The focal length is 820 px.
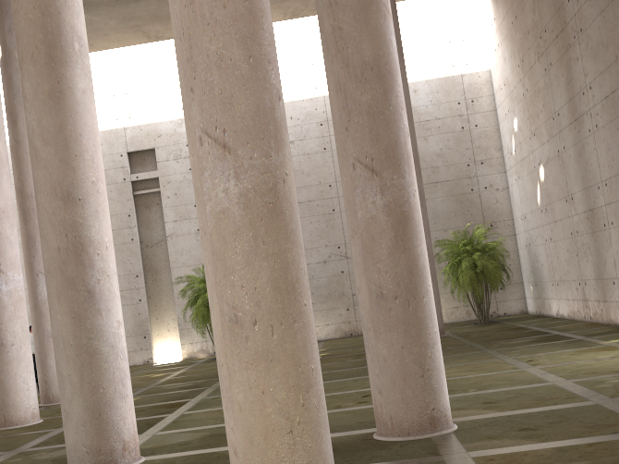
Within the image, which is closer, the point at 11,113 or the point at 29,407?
the point at 29,407

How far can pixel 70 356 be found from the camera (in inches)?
345

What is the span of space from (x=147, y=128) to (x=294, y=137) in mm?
5110

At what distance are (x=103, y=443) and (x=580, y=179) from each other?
560 inches

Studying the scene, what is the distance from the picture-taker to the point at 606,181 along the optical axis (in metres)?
17.7

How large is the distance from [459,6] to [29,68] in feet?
71.2

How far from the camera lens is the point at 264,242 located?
238 inches

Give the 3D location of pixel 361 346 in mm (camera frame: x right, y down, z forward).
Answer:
(1442, 3166, 22704)

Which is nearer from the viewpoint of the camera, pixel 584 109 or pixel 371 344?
pixel 371 344

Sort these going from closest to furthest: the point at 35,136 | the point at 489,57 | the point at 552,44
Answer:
the point at 35,136, the point at 552,44, the point at 489,57

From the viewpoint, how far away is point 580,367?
1207 cm

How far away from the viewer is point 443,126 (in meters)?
27.8

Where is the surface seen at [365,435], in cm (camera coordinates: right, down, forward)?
(60, 220, 881)

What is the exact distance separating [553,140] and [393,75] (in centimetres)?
1376

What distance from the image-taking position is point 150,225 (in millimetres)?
28244

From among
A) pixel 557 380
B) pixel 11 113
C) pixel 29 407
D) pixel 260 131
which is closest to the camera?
pixel 260 131

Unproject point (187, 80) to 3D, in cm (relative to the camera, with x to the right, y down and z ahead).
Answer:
(-94, -116, 628)

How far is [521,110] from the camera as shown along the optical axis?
2433 cm

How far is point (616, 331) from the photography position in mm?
16920

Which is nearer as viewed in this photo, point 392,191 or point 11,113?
point 392,191

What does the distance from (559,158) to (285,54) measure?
36.1 ft

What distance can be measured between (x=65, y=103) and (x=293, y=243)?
4.10m

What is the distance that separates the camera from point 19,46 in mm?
9148
